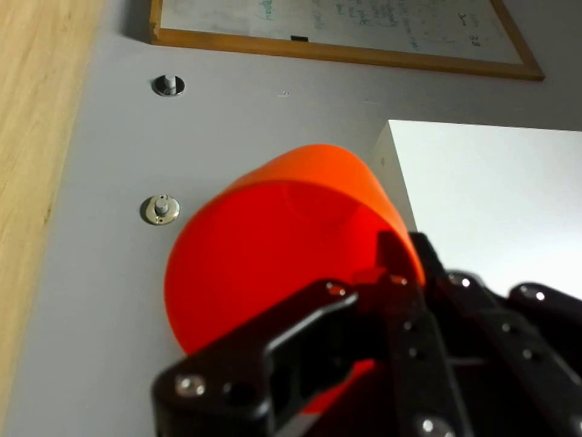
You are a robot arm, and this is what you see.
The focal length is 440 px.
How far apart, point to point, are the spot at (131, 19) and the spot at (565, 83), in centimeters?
116 cm
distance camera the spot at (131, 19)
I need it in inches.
43 in
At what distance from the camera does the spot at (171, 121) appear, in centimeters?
97 cm
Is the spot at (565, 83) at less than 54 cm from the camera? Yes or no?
no
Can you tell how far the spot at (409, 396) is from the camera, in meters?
0.07 m
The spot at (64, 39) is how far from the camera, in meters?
0.55 m
